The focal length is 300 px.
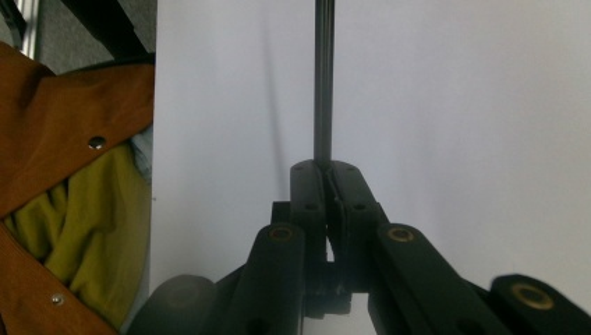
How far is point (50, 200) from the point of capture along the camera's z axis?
25.1cm

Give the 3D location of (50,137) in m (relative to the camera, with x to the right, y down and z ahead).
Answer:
(-0.220, -0.026, 0.271)

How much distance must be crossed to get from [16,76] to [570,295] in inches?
19.38

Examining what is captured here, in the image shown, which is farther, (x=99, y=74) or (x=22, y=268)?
(x=99, y=74)

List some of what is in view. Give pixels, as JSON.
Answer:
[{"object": "stick", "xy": [322, 77]}]

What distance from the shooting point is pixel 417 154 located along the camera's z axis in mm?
204

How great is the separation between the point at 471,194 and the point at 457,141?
0.118ft

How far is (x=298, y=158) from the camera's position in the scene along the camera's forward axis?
211 millimetres

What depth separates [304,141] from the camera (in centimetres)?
21.3

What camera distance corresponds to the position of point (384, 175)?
203mm

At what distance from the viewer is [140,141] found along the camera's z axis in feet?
0.98

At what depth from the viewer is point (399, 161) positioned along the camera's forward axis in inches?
8.03

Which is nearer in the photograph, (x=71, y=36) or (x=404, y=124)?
(x=404, y=124)

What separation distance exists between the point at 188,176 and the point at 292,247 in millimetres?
170

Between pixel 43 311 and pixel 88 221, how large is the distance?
0.08 meters

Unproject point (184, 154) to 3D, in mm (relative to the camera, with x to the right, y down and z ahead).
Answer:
(-80, -9, 219)

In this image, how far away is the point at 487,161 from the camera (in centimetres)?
19.8

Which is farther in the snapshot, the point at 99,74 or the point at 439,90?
the point at 99,74
